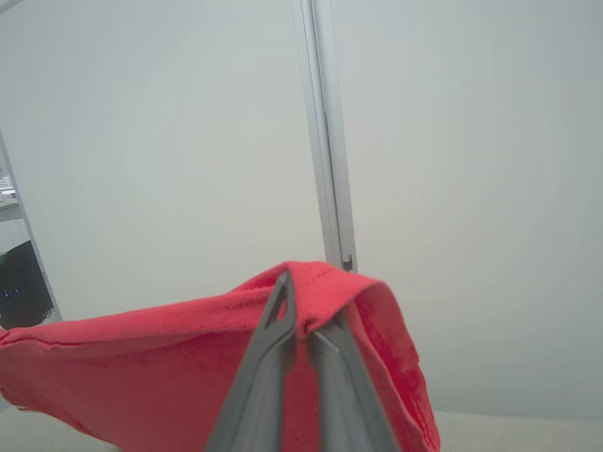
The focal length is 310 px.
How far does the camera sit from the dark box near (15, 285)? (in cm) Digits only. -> 153.6
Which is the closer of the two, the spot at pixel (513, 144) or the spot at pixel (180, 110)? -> spot at pixel (513, 144)
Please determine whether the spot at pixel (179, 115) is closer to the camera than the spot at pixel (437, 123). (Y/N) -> N.
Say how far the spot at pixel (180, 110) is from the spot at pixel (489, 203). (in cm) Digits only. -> 66.8
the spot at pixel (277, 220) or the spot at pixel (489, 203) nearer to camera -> spot at pixel (489, 203)
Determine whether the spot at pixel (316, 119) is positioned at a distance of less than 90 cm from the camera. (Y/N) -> Y.
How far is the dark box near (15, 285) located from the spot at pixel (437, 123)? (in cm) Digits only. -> 204.6
